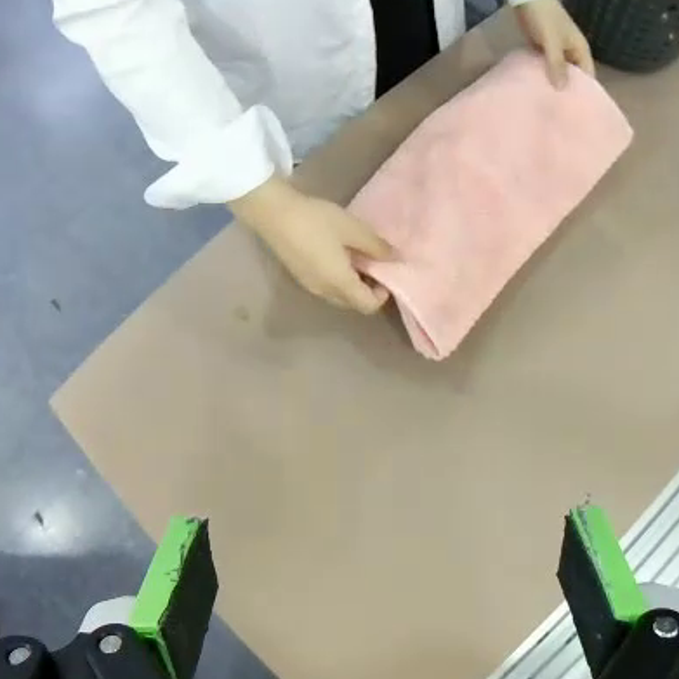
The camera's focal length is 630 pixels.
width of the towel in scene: 196 millimeters
